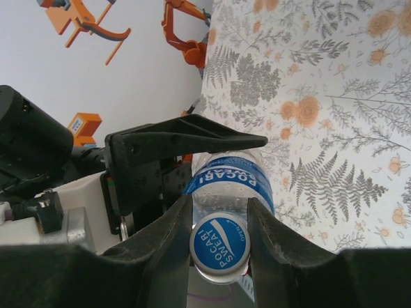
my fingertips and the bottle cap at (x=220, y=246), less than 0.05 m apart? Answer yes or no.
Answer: Yes
